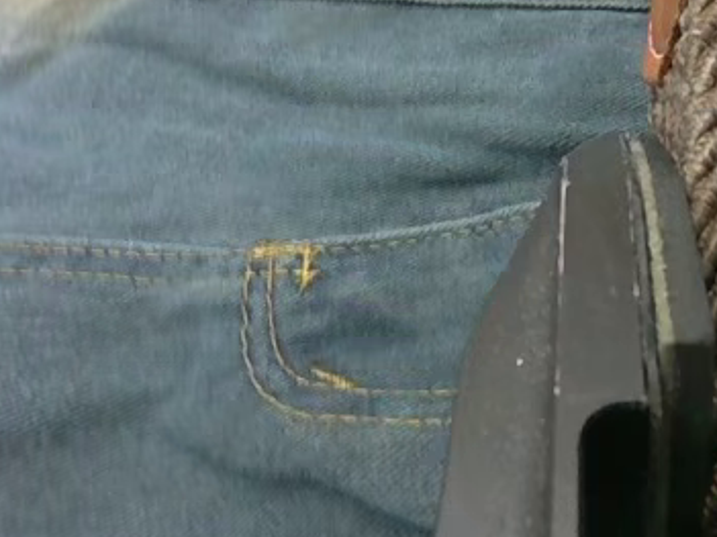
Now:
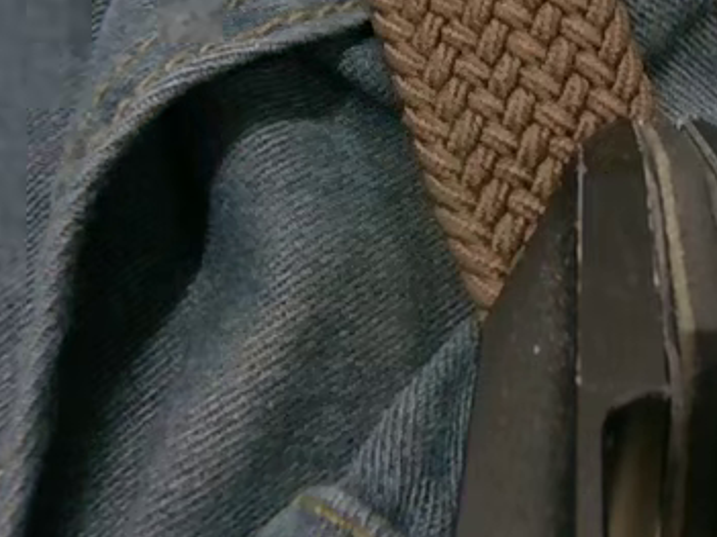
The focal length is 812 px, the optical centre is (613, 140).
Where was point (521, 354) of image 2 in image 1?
on the gripper
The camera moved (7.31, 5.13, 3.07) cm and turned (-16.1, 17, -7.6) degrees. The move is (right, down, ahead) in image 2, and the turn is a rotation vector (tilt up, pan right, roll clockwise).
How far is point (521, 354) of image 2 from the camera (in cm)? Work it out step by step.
In image 1: it moves with the camera, so can't triangulate
Depth by eye ~ 6.1 cm
